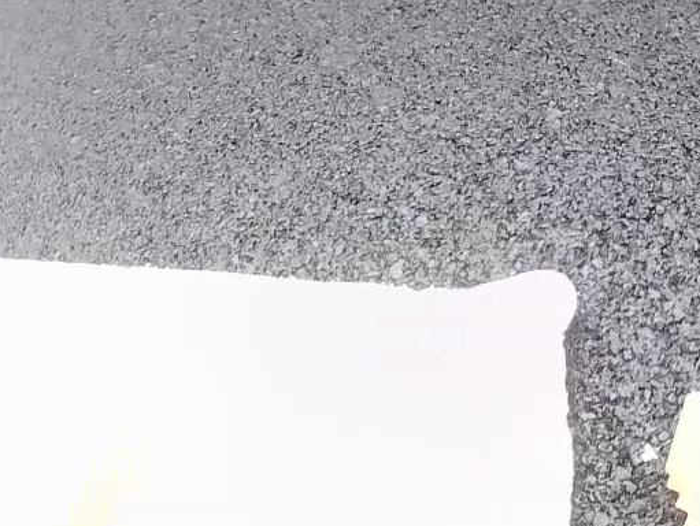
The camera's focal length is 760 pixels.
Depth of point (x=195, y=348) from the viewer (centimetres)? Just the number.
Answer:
14.8
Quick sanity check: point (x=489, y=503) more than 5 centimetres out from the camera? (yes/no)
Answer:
Yes
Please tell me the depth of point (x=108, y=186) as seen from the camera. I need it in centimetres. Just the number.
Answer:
19.4
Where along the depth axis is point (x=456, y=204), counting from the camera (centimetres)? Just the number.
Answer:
14.9
